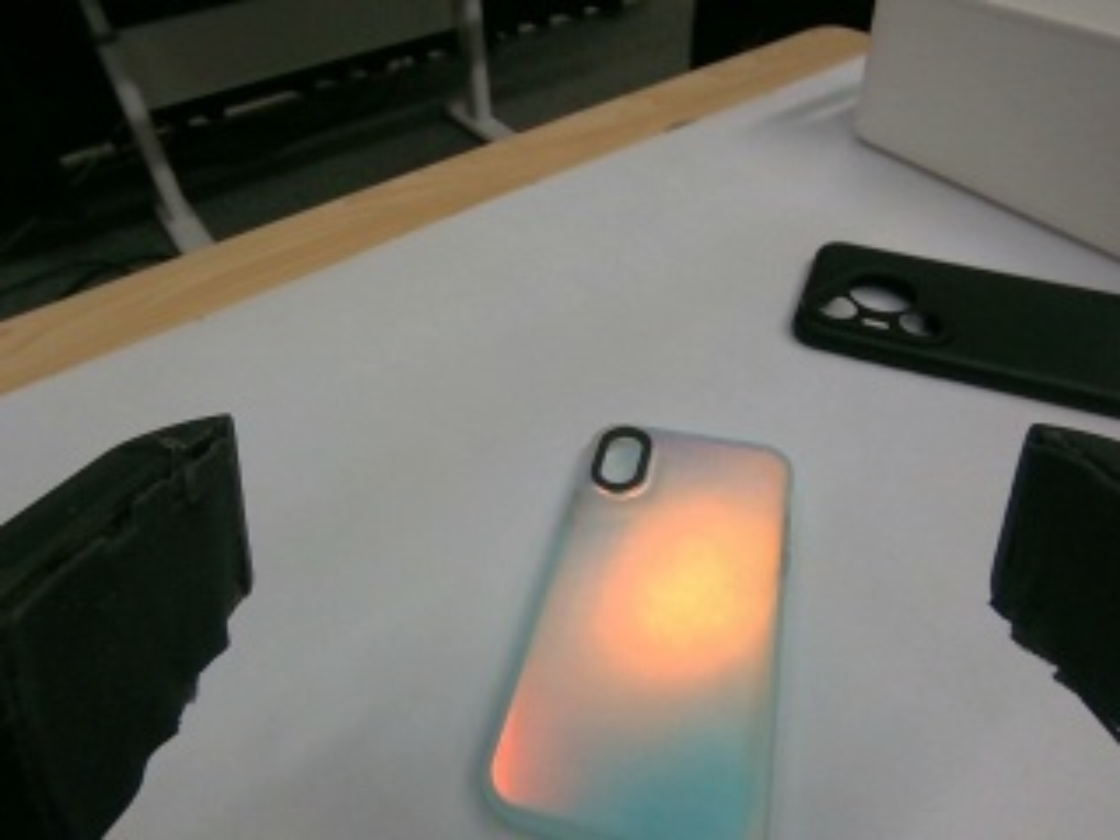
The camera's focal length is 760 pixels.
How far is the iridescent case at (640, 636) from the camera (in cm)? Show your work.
True span ~ 7.5 cm
Opposite edges: (534, 627), (778, 649)
Apparent span = sqrt((778 - 534)**2 + (649 - 627)**2) = 245 px
Depth = focal length * true span / apparent span = 760 * 7.5 / 245 = 23.3 cm
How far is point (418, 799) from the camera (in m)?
0.205
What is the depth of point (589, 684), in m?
0.226
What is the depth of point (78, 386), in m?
0.330
